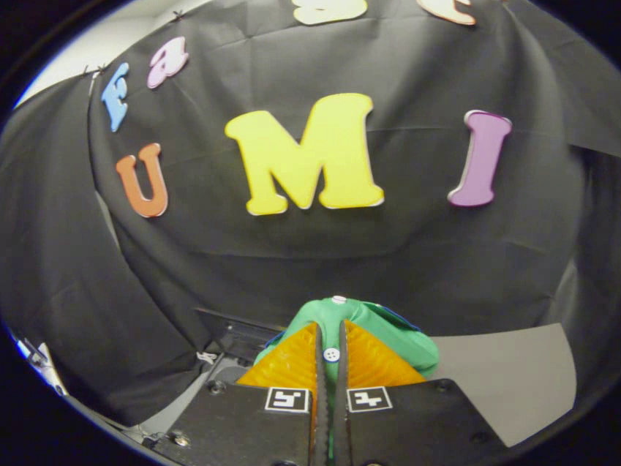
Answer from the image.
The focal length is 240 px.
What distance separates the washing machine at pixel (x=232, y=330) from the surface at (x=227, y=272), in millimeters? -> 404 mm
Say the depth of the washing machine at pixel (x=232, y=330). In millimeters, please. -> 447 mm
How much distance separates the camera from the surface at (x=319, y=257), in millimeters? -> 665 mm
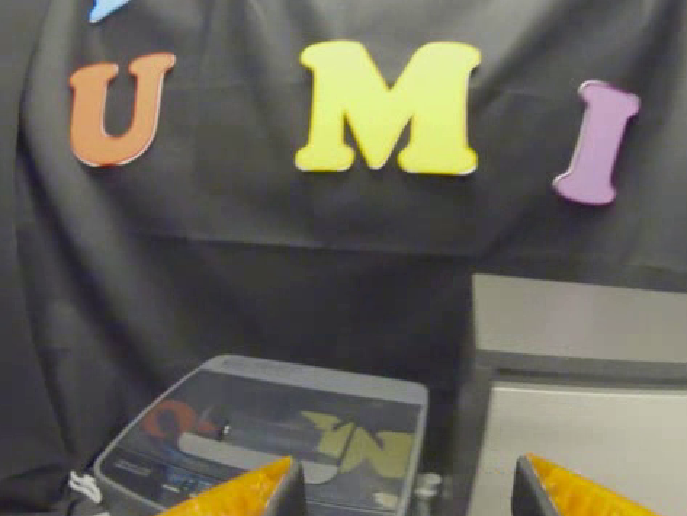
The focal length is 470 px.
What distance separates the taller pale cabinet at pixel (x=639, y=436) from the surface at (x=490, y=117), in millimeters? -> 725 mm
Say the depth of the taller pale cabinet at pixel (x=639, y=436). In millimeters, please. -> 291 mm
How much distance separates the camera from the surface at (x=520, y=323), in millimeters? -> 386 mm
